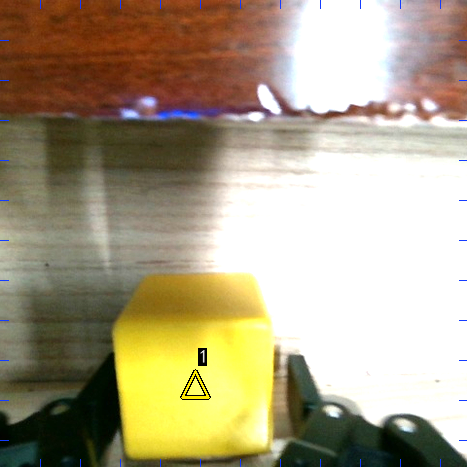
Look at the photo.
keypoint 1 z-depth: 11.8cm
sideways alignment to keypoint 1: 0.2cm left
